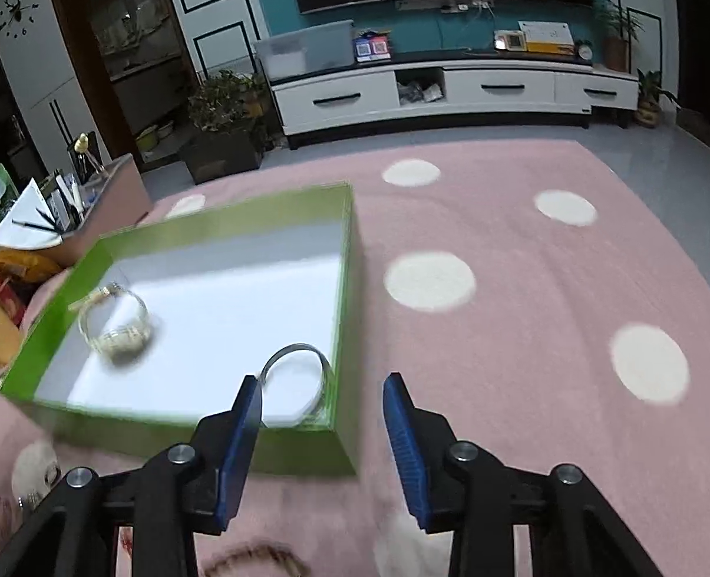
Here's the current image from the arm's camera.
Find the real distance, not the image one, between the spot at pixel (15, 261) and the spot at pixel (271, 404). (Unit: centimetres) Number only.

44.8

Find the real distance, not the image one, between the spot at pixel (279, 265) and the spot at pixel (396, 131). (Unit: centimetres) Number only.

162.2

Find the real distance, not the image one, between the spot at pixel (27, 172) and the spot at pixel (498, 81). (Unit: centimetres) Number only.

426.6

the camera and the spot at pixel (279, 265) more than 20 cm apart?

yes

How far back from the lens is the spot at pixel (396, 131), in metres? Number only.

1.728

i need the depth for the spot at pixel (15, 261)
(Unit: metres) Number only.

0.339

